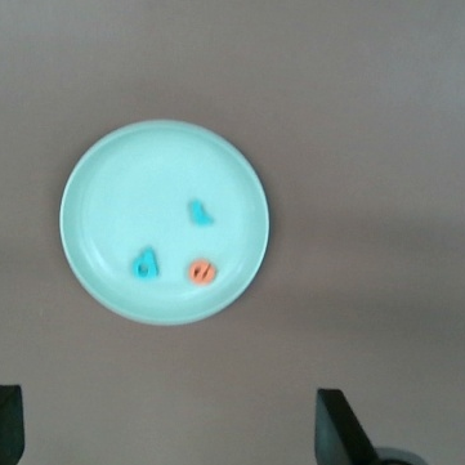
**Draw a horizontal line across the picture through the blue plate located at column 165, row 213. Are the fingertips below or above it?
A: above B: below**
B

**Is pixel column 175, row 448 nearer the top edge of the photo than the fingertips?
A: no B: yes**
A

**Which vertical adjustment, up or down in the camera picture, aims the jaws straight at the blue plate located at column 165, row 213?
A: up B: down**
A

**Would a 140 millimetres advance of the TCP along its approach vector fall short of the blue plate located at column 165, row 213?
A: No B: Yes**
B

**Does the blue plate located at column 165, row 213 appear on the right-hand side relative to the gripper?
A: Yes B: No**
B

